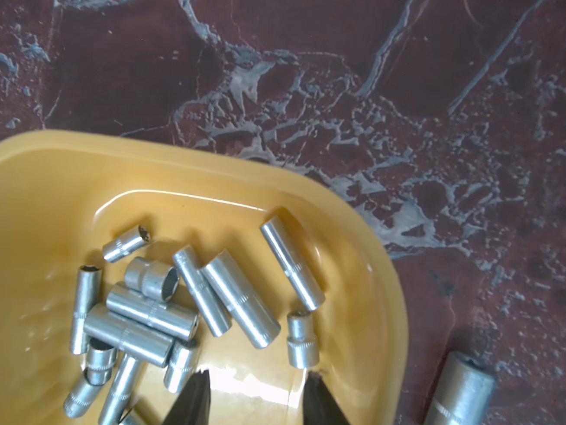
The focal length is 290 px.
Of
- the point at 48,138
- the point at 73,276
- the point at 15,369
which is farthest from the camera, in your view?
the point at 73,276

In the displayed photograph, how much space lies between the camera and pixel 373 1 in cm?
14.6

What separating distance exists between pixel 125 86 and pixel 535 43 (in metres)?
0.198

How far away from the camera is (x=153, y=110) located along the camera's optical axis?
152 mm

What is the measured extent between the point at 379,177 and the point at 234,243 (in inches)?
3.15

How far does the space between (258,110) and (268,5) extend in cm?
4.7

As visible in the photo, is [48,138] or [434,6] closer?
[48,138]

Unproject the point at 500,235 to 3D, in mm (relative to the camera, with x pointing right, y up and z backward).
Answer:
(104, -11, -153)

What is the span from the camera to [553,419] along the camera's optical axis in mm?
159

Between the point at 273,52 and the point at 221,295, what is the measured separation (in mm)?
116

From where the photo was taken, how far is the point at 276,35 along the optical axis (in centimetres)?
14.8

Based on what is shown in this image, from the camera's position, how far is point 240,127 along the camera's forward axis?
152 millimetres

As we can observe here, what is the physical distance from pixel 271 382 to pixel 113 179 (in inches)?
5.08

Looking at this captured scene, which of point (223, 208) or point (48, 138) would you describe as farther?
point (223, 208)

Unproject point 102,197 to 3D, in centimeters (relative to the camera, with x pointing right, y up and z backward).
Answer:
(-9.5, 0.7, -14.4)

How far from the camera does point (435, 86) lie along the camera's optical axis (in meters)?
0.149

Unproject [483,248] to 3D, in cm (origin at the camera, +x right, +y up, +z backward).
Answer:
(9.7, -1.7, -15.4)

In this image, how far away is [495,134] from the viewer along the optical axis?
5.89 inches

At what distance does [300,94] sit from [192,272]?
0.100 meters

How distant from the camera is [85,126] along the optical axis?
15.4 cm

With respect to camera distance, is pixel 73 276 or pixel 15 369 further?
pixel 73 276

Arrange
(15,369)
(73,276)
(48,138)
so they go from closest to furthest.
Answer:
(48,138) → (15,369) → (73,276)

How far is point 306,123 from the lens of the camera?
15.1 centimetres
